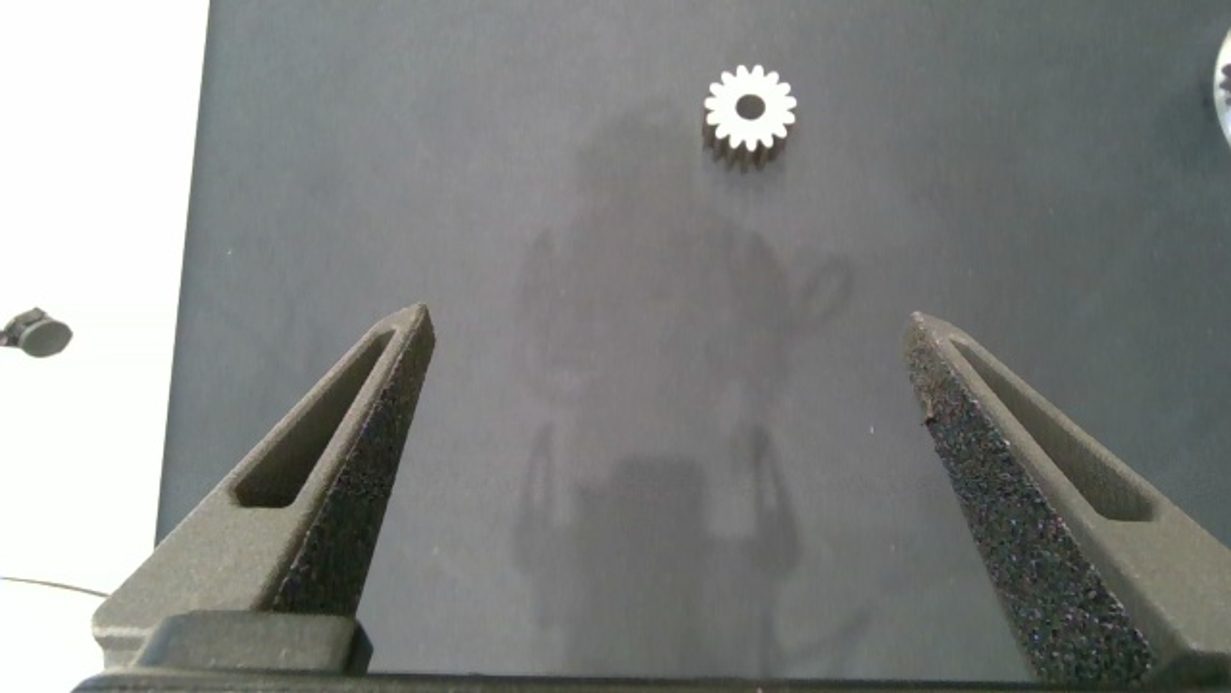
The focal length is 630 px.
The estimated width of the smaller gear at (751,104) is 0.041 meters.
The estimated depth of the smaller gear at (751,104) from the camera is 0.301 meters.
